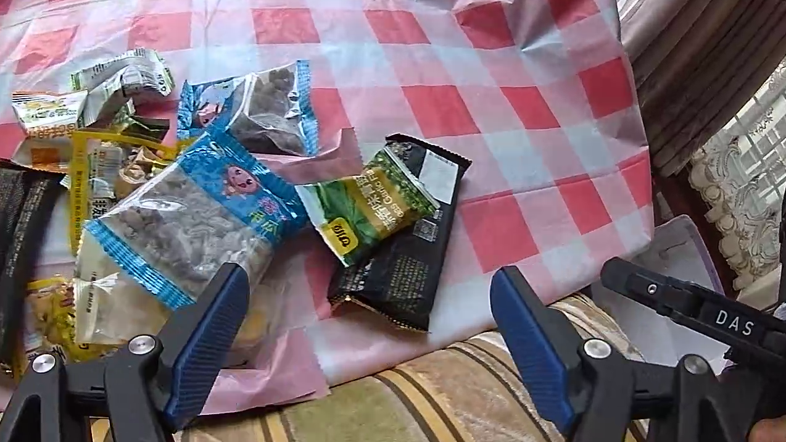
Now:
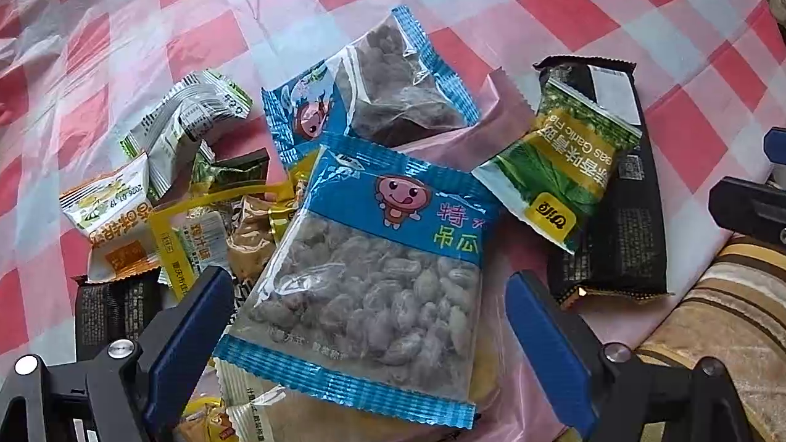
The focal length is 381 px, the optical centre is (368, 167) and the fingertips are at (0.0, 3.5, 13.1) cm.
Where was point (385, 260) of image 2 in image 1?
[212, 215]
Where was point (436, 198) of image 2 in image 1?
[262, 191]
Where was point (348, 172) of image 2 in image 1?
[214, 154]
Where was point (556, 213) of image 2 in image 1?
[345, 235]
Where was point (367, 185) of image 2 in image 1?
[222, 166]
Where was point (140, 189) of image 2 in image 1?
[75, 113]
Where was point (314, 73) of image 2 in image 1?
[223, 84]
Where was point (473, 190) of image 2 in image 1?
[293, 200]
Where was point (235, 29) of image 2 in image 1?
[187, 28]
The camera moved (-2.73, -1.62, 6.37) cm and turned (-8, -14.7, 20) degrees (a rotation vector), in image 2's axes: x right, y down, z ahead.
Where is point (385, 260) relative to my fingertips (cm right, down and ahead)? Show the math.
In image 1: (212, 215)
Lens distortion: too large to triangulate
Depth ≈ 12.1 cm
Right of the camera = (x − centre x) × depth / focal length = (385 − 368) × 12.1 / 381 = 0.5 cm
Down from the camera = (y − centre y) × depth / focal length = (260 − 167) × 12.1 / 381 = 3.0 cm
From the fingertips = (right, down, depth) − fingertips = (0.5, 3.0, 12.1) − (0.0, 3.5, 13.1) = (0.5, -0.5, -1.0) cm
Between the fingers? yes
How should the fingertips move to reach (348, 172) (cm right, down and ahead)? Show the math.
In image 1: (214, 154)
Lens distortion: too large to triangulate
Depth ≈ 13.9 cm
Right of the camera = (x − centre x) × depth / focal length = (348 − 368) × 13.9 / 381 = -0.7 cm
Down from the camera = (y − centre y) × depth / focal length = (172 − 167) × 13.9 / 381 = 0.2 cm
From the fingertips = (right, down, depth) − fingertips = (-0.7, 0.2, 13.9) − (0.0, 3.5, 13.1) = (-0.7, -3.3, 0.8) cm
Between the fingers? no
